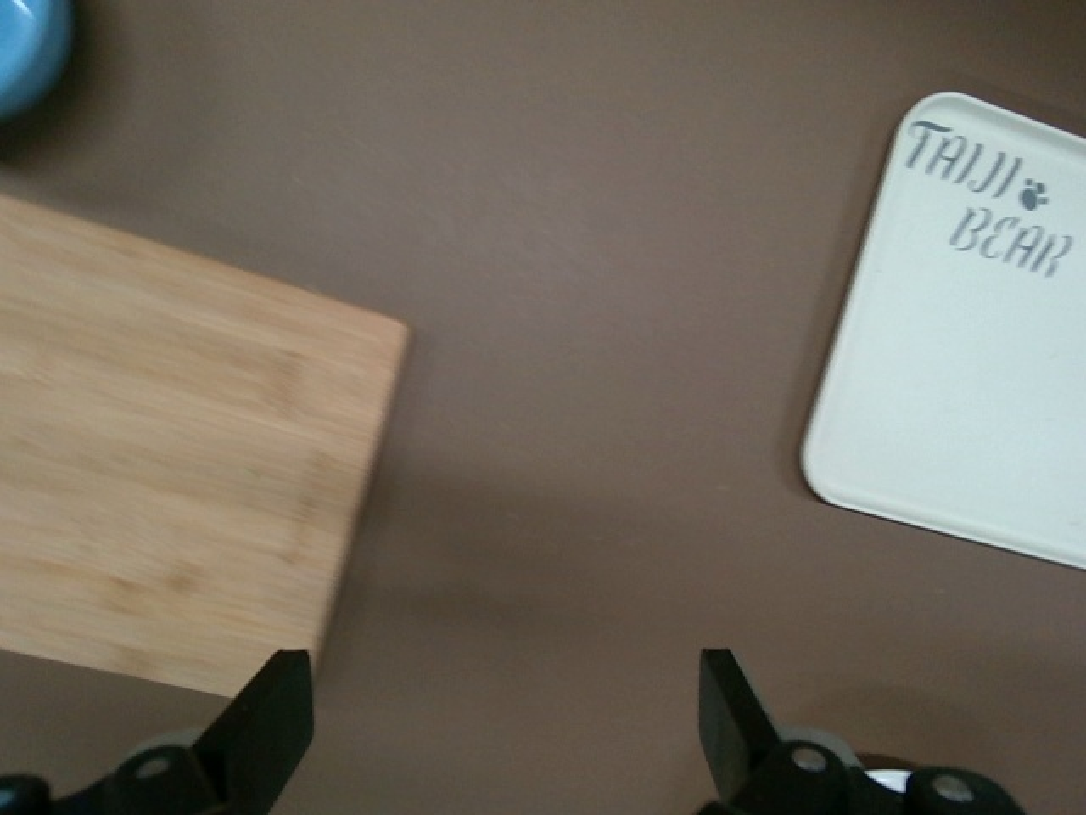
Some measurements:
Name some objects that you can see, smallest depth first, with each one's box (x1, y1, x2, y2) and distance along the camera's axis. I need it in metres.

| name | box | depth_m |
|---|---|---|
| wooden cutting board | [0, 197, 407, 694] | 0.362 |
| white rectangular tray | [803, 93, 1086, 567] | 0.432 |

